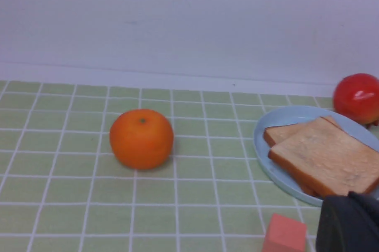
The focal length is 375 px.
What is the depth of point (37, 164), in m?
0.447
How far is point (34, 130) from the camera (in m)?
0.487
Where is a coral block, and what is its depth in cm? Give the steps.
Pixel: (285, 240)
Endpoints: (265, 235), (304, 247)
Size in the image = √((304 − 265)² + (247 − 235)²) = 41 px
Actual size ≈ 3.9 cm
Distance from the camera = focal length × actual size / size in the image = 375 × 3.9 / 41 = 35.7 cm
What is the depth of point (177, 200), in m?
0.431
